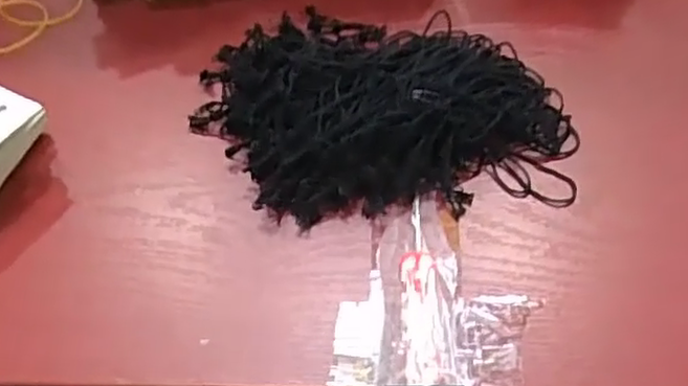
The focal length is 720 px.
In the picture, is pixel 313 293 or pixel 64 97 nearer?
pixel 313 293

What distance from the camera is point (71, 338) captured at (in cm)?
31.0

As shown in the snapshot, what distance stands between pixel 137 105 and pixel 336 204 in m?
0.132

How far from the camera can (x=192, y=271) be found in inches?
13.12

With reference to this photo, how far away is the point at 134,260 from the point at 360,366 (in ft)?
0.391

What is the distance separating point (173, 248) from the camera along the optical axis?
34.1 centimetres

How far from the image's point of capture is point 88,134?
384mm

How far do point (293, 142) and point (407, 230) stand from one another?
6.9 cm

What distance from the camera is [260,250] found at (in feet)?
1.110

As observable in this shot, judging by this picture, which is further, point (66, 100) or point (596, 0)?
point (596, 0)

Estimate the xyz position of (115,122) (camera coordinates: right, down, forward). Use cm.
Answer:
(-12.3, -3.8, 39.0)

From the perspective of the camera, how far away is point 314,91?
0.358 metres

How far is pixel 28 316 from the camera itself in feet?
1.033

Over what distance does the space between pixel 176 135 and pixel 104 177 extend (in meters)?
0.043

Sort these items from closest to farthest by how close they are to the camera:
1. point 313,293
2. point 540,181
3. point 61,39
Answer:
point 313,293, point 540,181, point 61,39

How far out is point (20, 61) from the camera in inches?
16.72

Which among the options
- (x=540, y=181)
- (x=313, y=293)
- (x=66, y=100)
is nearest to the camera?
(x=313, y=293)

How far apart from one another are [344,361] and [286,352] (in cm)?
2.7

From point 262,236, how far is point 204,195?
1.58 inches

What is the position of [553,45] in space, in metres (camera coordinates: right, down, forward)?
(0.130, -0.092, 0.440)

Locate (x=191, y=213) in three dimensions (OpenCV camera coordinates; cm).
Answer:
(-7.5, 1.0, 35.3)

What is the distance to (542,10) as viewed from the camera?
45.8 cm
